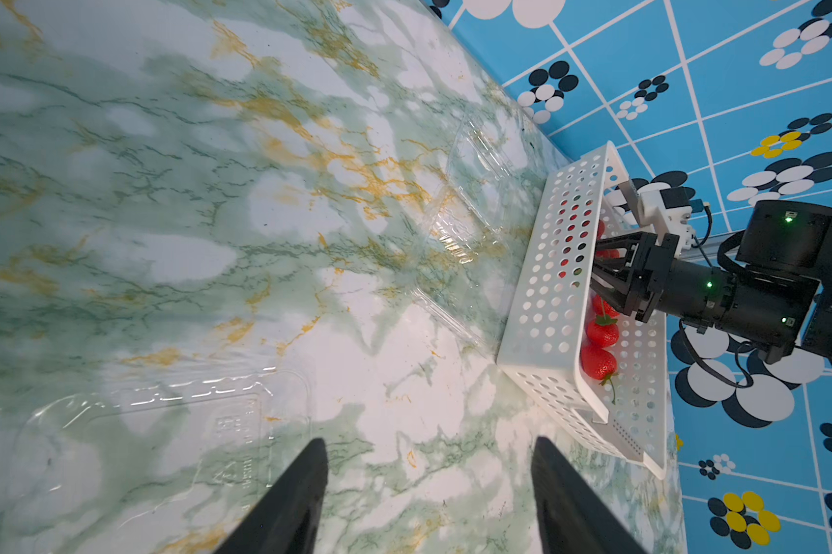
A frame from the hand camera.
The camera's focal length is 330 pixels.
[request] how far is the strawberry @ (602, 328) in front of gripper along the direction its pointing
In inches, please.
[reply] 11.4
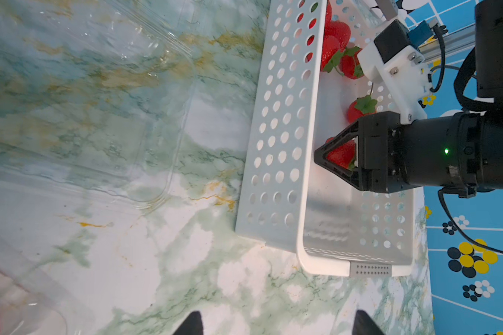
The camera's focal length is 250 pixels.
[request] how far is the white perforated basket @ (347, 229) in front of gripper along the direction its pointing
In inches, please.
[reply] 8.6
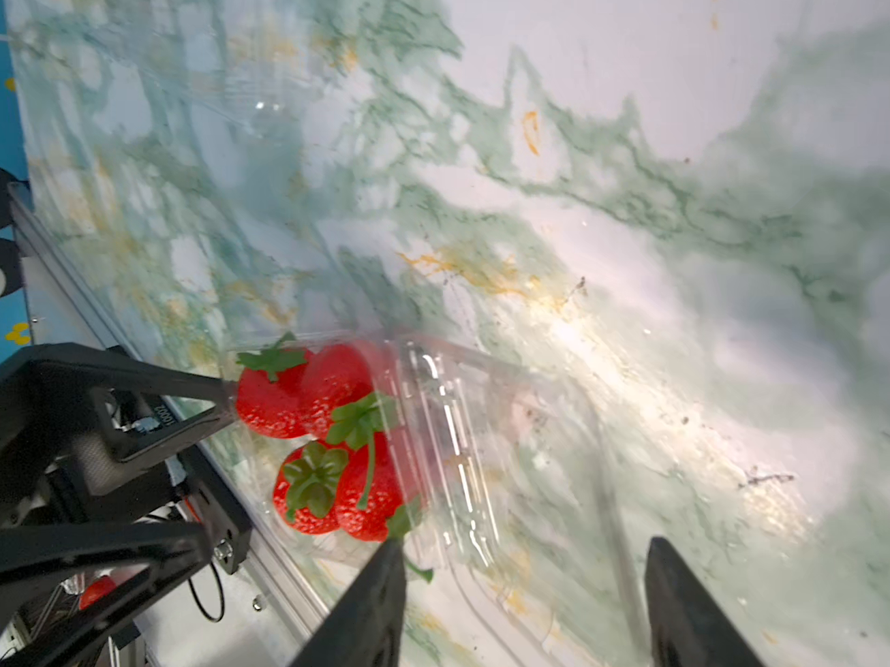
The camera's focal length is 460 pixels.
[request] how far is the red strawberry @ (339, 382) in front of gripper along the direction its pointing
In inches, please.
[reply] 3.4
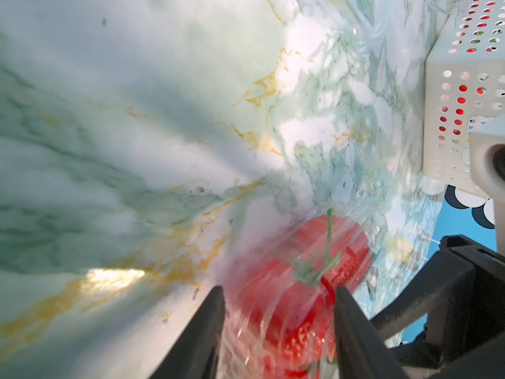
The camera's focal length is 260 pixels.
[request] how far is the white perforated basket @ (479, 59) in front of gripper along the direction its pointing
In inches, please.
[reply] 7.3
